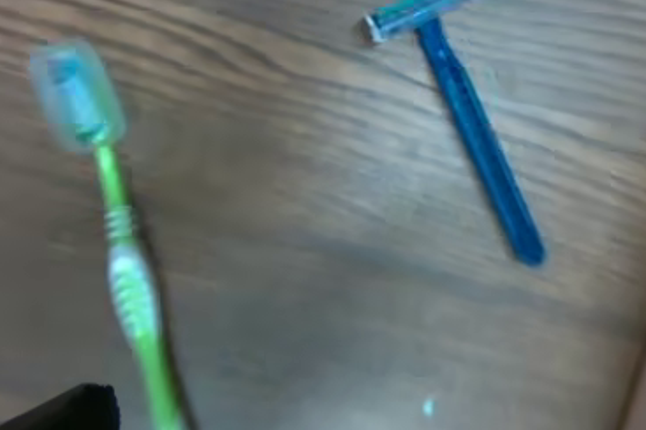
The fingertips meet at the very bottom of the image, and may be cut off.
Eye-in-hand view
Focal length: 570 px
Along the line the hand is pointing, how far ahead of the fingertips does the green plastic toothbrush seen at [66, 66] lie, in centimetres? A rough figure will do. 12
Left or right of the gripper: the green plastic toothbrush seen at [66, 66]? left
